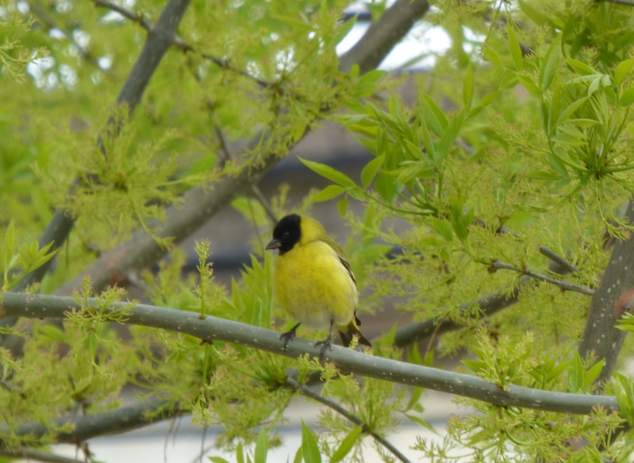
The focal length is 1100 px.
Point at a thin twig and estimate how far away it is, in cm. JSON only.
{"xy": [542, 278], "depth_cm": 74.3}
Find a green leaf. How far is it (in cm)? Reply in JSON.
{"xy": [328, 172], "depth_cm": 79.3}
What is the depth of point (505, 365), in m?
0.665
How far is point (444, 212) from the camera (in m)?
0.767
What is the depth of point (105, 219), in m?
0.899
